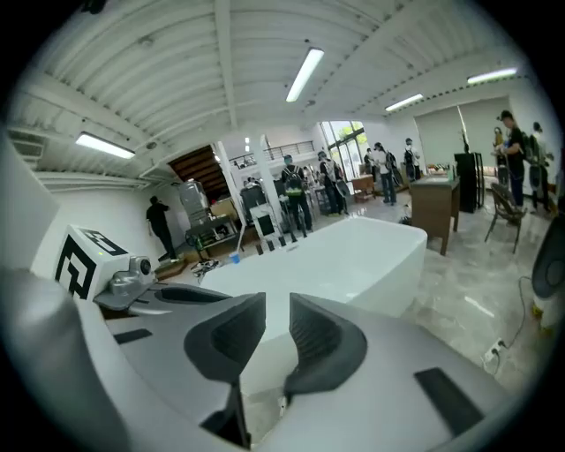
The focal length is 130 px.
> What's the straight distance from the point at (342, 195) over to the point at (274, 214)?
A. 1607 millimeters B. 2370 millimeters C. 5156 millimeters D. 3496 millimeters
A
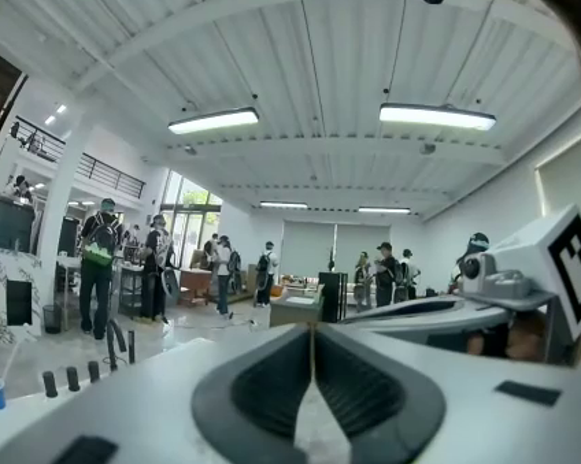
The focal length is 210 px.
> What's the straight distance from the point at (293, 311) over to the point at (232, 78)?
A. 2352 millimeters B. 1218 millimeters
A
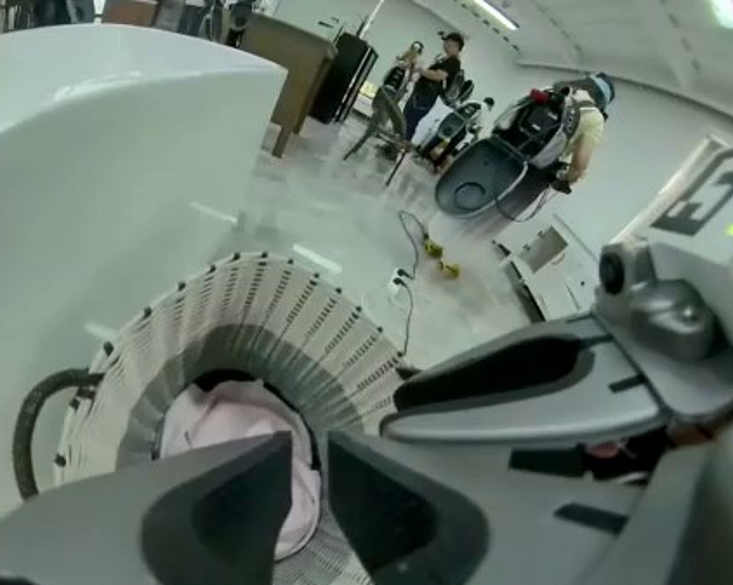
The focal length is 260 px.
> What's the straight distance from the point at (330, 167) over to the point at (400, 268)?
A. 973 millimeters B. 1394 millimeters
A
